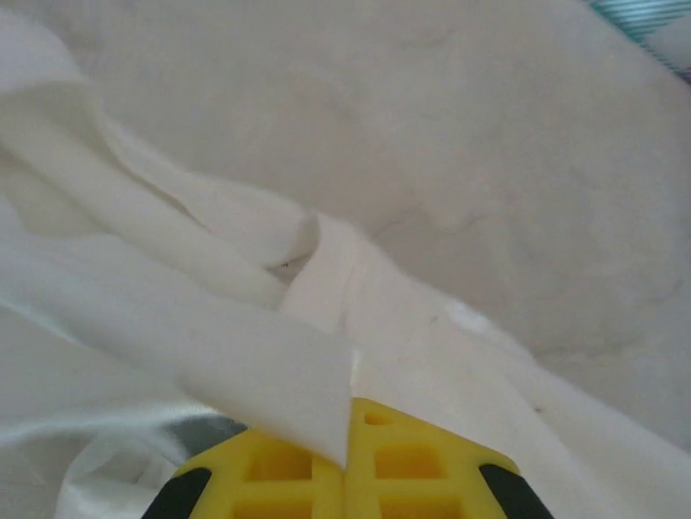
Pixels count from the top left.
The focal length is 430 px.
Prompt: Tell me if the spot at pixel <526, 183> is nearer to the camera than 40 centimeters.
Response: Yep.

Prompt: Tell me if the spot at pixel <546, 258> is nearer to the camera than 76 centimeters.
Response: Yep.

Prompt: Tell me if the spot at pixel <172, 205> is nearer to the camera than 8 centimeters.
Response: Nope.

